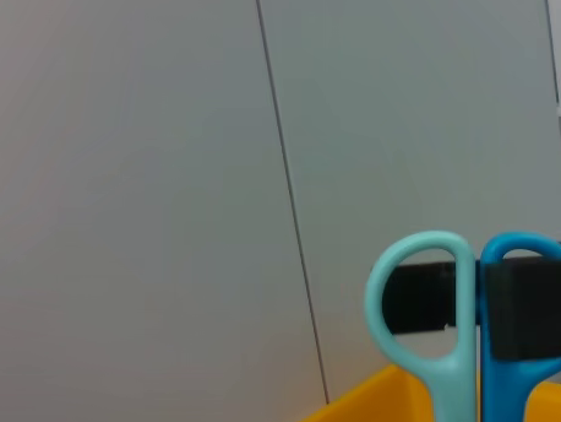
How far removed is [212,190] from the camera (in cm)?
44.8

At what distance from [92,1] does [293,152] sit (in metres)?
0.17

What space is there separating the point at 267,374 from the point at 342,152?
6.43 inches

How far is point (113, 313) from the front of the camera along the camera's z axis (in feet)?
1.32

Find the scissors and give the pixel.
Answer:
(455, 357)

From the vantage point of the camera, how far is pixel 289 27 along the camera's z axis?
19.42 inches

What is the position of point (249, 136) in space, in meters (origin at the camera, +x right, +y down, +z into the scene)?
(-0.020, -0.047, 0.468)

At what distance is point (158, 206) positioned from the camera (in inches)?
16.56

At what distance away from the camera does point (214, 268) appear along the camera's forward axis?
44.9 centimetres

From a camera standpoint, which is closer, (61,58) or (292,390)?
(61,58)

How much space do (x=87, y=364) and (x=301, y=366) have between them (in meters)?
0.16

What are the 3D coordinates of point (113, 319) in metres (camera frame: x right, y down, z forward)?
(-0.089, 0.058, 0.402)

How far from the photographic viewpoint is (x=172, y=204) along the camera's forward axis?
0.43m

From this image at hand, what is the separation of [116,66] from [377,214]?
0.24 m

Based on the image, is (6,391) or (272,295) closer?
(6,391)

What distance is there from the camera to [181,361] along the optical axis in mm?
433

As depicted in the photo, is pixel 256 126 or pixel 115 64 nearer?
pixel 115 64

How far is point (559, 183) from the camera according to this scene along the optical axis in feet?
2.58
